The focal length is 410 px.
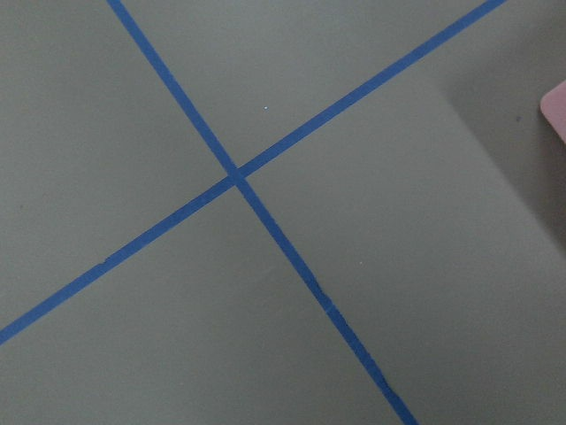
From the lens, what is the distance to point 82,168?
34.8cm

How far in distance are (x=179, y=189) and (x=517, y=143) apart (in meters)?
0.298

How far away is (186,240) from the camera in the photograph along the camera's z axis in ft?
1.134

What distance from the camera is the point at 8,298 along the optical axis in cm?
33.8

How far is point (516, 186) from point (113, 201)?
348 mm

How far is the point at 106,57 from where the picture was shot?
35.6 cm

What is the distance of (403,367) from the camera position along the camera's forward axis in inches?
13.48

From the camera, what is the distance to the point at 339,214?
35.1cm

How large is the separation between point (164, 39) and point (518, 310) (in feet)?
1.260

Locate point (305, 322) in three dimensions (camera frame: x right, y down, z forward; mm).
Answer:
(19, 91, 343)

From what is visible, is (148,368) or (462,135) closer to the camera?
(148,368)

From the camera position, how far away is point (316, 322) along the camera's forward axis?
0.343 meters

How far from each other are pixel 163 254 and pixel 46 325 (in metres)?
0.111

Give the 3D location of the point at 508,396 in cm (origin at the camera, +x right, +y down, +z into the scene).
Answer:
(18.9, 15.2, 34.3)

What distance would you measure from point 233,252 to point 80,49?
22.2 cm

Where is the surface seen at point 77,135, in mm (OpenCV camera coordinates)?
(-176, -68, 350)

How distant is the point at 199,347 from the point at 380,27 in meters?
0.319

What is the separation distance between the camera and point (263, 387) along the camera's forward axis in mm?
338

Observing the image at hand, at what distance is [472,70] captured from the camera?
0.365 meters
